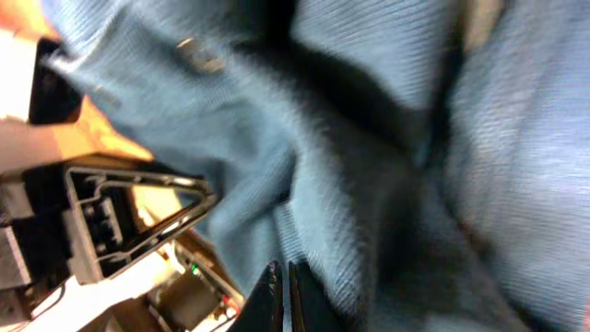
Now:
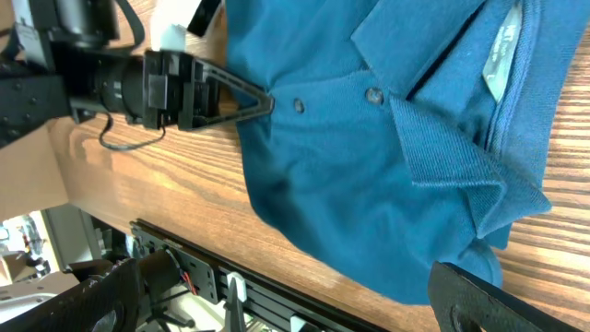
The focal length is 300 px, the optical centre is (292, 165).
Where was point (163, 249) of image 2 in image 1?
[191, 270]
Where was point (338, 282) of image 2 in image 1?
out of view
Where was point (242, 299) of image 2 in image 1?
out of view
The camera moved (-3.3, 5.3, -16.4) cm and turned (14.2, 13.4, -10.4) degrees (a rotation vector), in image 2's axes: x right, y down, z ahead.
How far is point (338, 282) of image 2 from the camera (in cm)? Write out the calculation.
In image 1: out of view, so can't triangulate
Estimated depth ~ 31.3 cm
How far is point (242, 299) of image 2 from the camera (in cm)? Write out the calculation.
In image 1: out of view, so can't triangulate
Estimated depth ~ 38.2 cm
